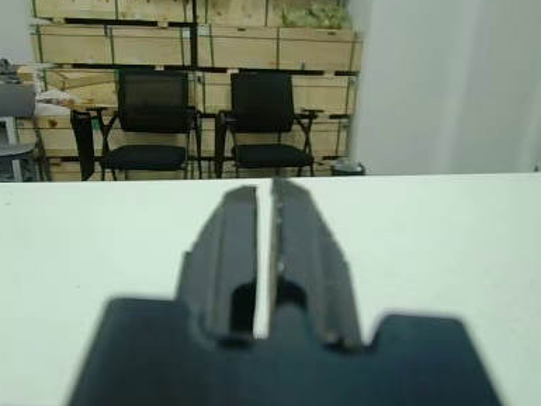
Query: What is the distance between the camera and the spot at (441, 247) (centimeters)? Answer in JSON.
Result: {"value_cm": 42.0}
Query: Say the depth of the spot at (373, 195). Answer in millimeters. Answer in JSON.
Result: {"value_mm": 591}
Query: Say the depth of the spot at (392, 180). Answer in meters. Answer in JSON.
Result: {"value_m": 0.666}
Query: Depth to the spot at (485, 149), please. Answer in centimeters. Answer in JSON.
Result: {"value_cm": 271.2}
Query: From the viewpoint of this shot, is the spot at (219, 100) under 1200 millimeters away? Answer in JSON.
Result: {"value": false}
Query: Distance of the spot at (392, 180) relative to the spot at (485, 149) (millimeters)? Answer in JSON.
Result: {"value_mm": 2377}
